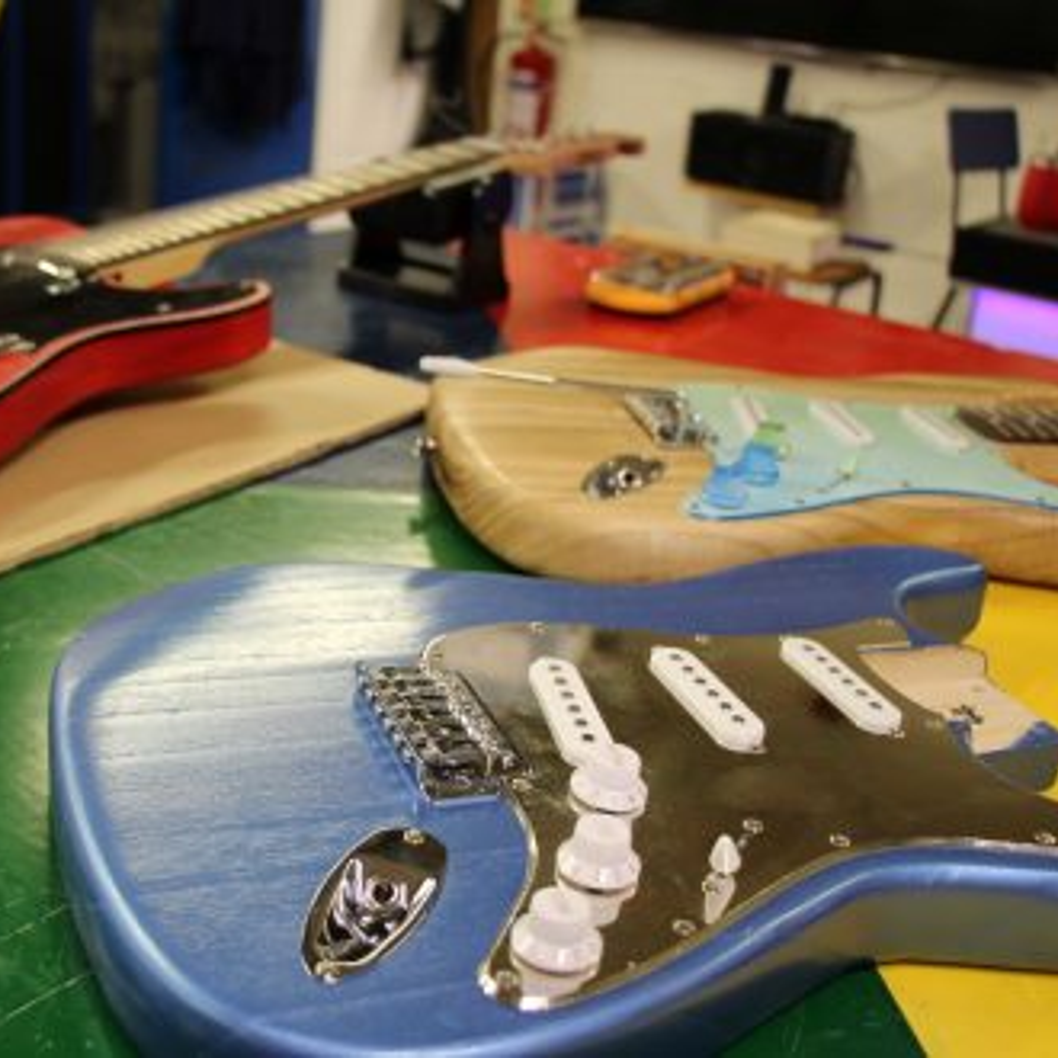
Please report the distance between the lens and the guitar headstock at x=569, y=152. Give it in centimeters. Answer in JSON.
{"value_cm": 197}

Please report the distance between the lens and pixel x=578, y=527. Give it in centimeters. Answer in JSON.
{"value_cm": 128}

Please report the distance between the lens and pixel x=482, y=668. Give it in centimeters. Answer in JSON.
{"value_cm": 112}

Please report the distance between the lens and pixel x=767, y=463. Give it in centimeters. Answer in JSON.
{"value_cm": 133}

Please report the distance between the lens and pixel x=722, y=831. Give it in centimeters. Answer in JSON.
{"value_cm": 102}

